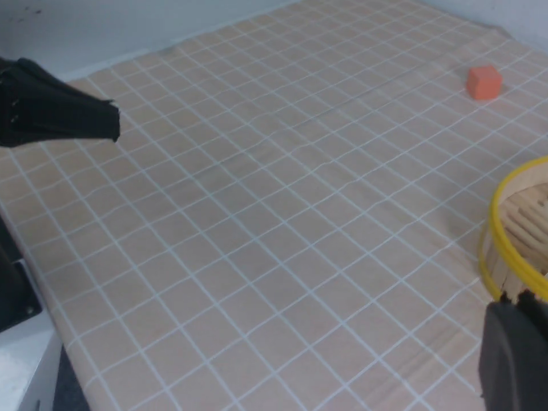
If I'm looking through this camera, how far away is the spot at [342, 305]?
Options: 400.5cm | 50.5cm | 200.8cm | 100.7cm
50.5cm
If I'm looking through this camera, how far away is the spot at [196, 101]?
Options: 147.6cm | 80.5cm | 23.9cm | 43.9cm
80.5cm
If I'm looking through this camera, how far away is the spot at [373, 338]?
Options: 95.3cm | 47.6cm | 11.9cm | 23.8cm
47.6cm
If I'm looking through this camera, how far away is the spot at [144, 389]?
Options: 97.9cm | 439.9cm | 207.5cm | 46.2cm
46.2cm
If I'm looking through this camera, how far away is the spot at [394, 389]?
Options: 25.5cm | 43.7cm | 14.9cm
43.7cm
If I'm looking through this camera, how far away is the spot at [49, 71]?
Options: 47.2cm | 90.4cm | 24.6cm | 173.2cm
90.4cm
